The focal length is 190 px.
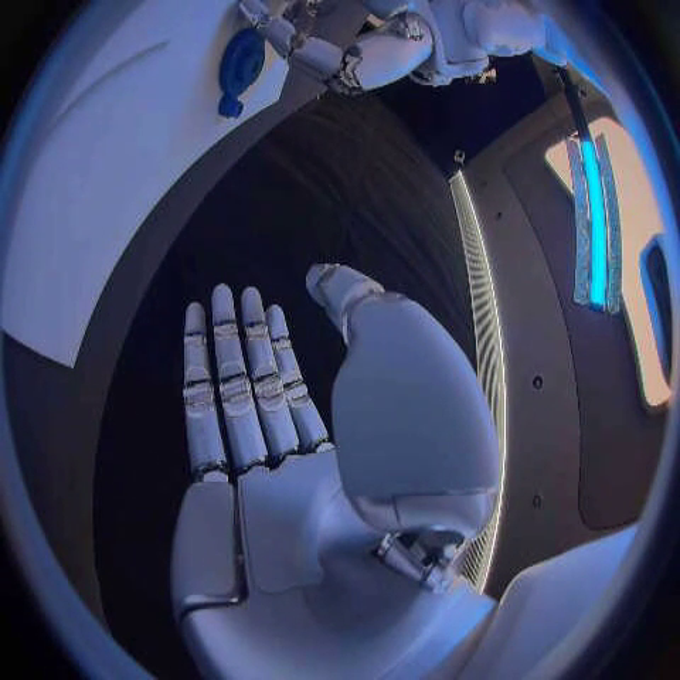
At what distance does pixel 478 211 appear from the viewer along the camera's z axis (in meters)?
1.681

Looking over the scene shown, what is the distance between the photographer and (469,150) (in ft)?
5.421

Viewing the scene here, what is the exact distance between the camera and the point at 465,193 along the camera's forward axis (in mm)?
1843

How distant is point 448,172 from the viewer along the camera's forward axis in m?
1.996

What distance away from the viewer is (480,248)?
5.318 ft

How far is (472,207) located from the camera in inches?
68.71

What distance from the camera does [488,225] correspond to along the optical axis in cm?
156.6
